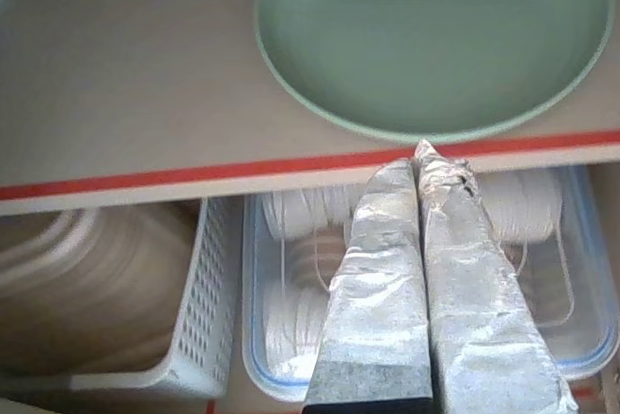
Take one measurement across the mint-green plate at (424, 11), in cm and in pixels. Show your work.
Real size: about 20.5 cm
Edge pixels: (256, 11), (613, 11)
Size in the image = 613 - 256 = 357 px
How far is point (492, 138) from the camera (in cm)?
31.2
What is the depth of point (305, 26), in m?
0.36
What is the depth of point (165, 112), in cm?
34.2
